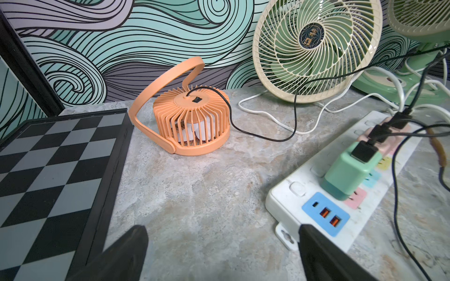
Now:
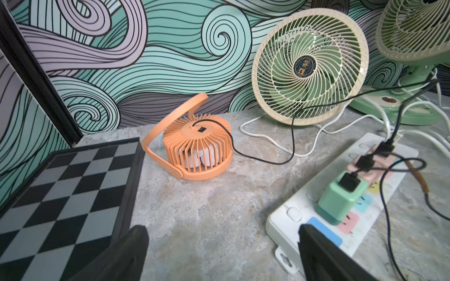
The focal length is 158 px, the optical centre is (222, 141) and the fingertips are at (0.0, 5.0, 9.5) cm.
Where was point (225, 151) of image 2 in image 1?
[222, 124]
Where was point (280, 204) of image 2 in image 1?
[281, 179]
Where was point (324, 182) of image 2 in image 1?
[329, 158]
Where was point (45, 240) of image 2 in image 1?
[11, 213]
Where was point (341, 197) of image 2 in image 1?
[353, 168]
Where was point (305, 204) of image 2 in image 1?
[310, 179]
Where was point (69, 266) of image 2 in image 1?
[40, 241]
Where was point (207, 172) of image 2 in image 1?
[202, 146]
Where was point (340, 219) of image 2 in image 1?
[348, 193]
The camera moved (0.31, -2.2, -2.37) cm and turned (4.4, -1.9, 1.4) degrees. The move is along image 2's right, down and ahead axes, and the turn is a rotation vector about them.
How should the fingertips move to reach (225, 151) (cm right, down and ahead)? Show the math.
Match in image 1: (222, 124)
Lens distortion: small, but non-square pixels can throw off triangulation
Depth ≈ 27.9 cm
Right of the camera ≈ 0.5 cm
Down from the camera ≈ 1.5 cm
Offset = (right, down, depth) - fingertips = (0.5, 1.5, 27.9) - (0.0, 5.0, 9.5) = (0.5, -3.5, 18.4) cm
Would closing now pinch that exact spot? no
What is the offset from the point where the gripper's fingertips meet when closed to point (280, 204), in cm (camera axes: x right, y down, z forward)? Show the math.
Match in image 1: (281, 179)
Lens distortion: small, but non-square pixels can throw off triangulation
Depth ≈ 23.3 cm
Right of the camera ≈ 8.6 cm
Down from the camera ≈ 8.6 cm
Offset = (right, down, depth) - fingertips = (8.6, 8.6, 23.3) - (0.0, 5.0, 9.5) = (8.6, 3.6, 13.8) cm
Would closing now pinch that exact spot? no
